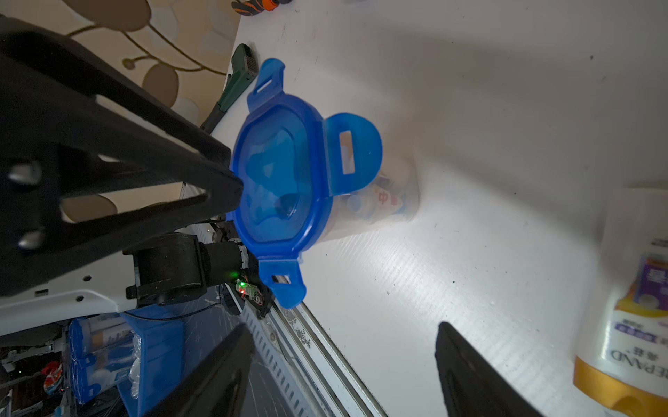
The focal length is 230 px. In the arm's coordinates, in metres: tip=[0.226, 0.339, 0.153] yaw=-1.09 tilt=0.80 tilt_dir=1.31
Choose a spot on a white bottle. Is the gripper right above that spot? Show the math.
White bottle: at (609, 361)
Spot straight below the gripper: (437, 271)
Error right in the image ~ 0.098 m
Error up in the image ~ -0.031 m
Image right, in the arm's axes = (cos(yaw), sin(yaw)) = (cos(-1.09), sin(-1.09)) = (0.462, -0.887)
Image up, in the arm's axes = (-sin(yaw), cos(yaw)) = (0.887, 0.462)
Move = error right * image right + error up * image up = 0.098 * (0.462, -0.887) + (-0.031) * (0.887, 0.462) = (0.018, -0.101) m
Goal = tip + move = (0.226, 0.339) + (0.018, -0.101) = (0.244, 0.238) m
Distance to move = sqrt(0.018**2 + (-0.101)**2) = 0.103 m
Lined up (within 0.02 m)? 0.103 >= 0.02, so no
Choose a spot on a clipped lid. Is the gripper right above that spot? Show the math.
Clipped lid: at (302, 160)
Spot straight below the gripper: (437, 271)
Error right in the image ~ -0.024 m
Error up in the image ~ 0.071 m
Image right, in the arm's axes = (cos(yaw), sin(yaw)) = (cos(-1.09), sin(-1.09)) = (0.462, -0.887)
Image up, in the arm's axes = (-sin(yaw), cos(yaw)) = (0.887, 0.462)
Move = error right * image right + error up * image up = -0.024 * (0.462, -0.887) + 0.071 * (0.887, 0.462) = (0.052, 0.054) m
Goal = tip + move = (0.226, 0.339) + (0.052, 0.054) = (0.278, 0.393) m
Distance to move = sqrt(0.052**2 + 0.054**2) = 0.075 m
Lined up (within 0.02 m)? 0.075 >= 0.02, so no
